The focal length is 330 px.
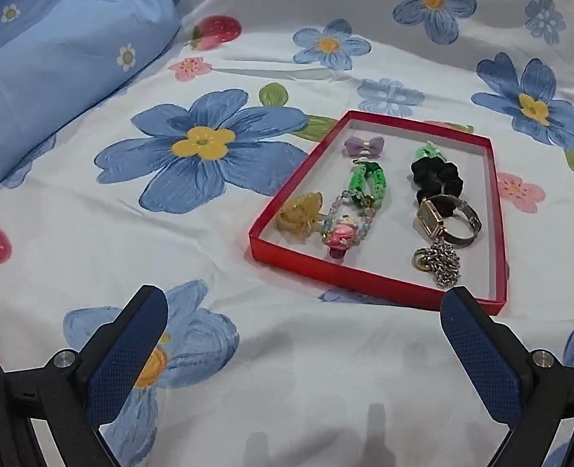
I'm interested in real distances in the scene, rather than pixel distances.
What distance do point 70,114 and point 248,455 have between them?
0.532 m

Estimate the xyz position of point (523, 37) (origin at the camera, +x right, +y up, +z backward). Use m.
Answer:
(0.485, 0.386, -0.447)

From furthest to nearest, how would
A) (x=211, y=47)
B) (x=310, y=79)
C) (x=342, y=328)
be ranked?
(x=211, y=47) → (x=310, y=79) → (x=342, y=328)

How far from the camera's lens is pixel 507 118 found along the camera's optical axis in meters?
0.440

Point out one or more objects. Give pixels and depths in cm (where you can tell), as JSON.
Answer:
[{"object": "watch", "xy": [449, 218]}, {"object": "beaded charm", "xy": [343, 233], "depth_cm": 27.7}, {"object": "black scrunchie", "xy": [436, 176], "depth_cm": 34.1}, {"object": "silver chain", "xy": [444, 264]}, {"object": "purple bow", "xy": [361, 145], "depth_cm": 39.1}, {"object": "yellow clip", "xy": [300, 210], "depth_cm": 28.9}]

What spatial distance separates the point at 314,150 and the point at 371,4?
370mm

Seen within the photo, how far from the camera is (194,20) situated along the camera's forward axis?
57.7 cm

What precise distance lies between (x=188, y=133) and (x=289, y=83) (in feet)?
0.677

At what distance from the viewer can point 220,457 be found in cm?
12.9

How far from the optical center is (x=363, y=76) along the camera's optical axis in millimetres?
510

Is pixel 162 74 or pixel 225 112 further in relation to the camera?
pixel 162 74

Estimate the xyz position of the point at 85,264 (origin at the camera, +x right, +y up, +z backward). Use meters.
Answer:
(-0.181, -0.032, -0.253)

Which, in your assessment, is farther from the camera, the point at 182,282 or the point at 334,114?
the point at 334,114

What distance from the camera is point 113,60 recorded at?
18.13 inches

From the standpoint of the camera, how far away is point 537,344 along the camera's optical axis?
16.6cm

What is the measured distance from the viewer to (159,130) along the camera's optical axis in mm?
424

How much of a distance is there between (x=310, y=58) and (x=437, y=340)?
1.719 feet

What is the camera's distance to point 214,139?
41.1 cm
